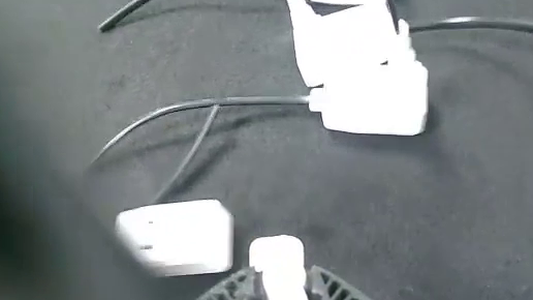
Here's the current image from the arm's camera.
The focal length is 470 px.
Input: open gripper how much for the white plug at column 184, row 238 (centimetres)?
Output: approximately 3.2 cm
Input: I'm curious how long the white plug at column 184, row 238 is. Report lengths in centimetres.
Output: approximately 4.8 cm
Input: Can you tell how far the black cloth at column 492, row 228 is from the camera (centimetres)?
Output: approximately 20.2 cm
